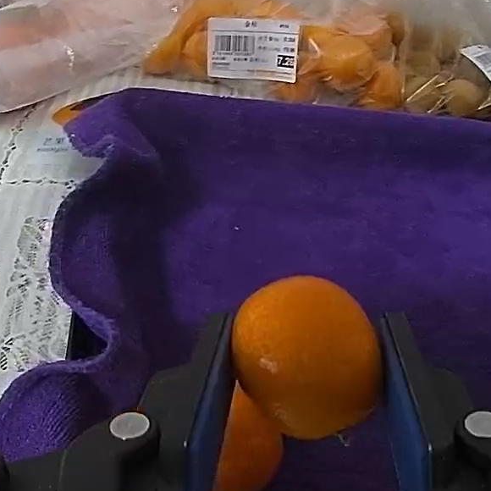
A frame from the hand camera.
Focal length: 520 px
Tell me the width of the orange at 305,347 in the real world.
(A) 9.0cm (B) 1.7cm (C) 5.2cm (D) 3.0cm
D
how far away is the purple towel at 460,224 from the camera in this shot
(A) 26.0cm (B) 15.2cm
A
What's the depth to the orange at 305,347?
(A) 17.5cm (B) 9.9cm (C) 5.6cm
B
